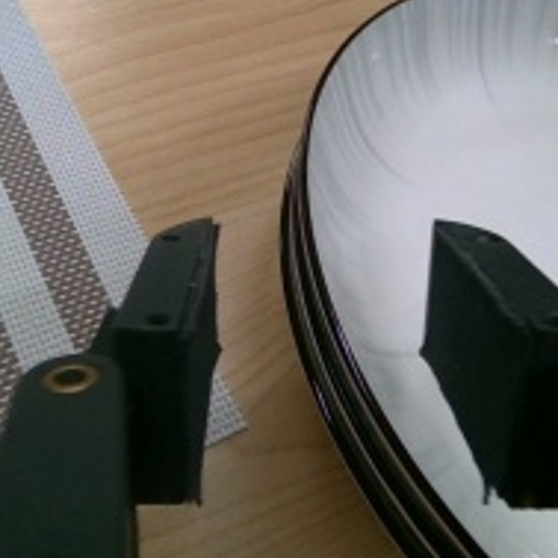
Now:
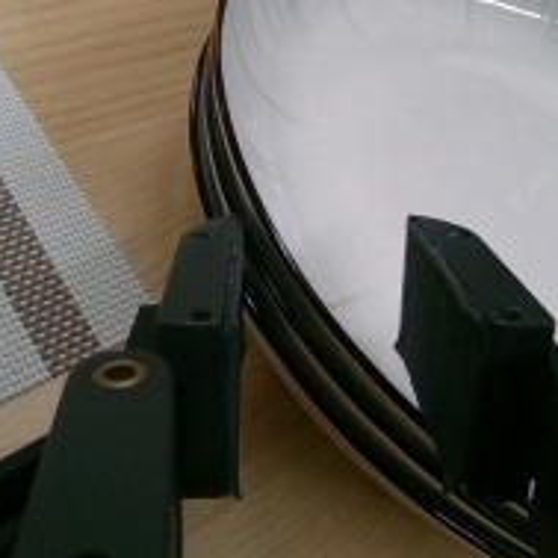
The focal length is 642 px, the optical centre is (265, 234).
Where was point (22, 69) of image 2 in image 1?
[122, 161]
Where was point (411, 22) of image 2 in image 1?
[523, 97]
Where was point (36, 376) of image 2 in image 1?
hidden
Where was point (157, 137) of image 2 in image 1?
[251, 226]
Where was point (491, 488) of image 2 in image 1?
on the gripper
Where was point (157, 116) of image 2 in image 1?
[252, 204]
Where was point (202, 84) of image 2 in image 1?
[289, 189]
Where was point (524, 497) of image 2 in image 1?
on the gripper
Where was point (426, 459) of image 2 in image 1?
on the gripper
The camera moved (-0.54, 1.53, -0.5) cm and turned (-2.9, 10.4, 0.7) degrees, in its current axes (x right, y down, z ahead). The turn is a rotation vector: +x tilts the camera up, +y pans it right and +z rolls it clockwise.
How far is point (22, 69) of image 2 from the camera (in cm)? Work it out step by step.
In image 1: (122, 161)
Lens distortion: small
Corrected for the turn = (122, 161) rotated by (2.9, -10.4, -0.7) degrees = (-10, 125)
Shift in y = 125 - 69 = 56 px
Pixels from centre = 125 - 234 = -109 px
Depth = (focal length * move down - pixels from centre * move ahead) / shift = (642 * 1.53 - (-109) * (-0.5)) / 56 = (982.26 - 54.5) / 56 = 927.76 / 56 = 16.6 cm
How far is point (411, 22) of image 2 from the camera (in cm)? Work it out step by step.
In image 1: (523, 97)
Lens distortion: small
Corrected for the turn = (523, 97) rotated by (2.9, -10.4, -0.7) degrees = (396, 69)
Shift in y = 69 - 22 = 47 px
Pixels from centre = 69 - 234 = -165 px
Depth = (focal length * move down - pixels from centre * move ahead) / shift = (642 * 1.53 - (-165) * (-0.5)) / 47 = (982.26 - 82.5) / 47 = 899.76 / 47 = 19.1 cm
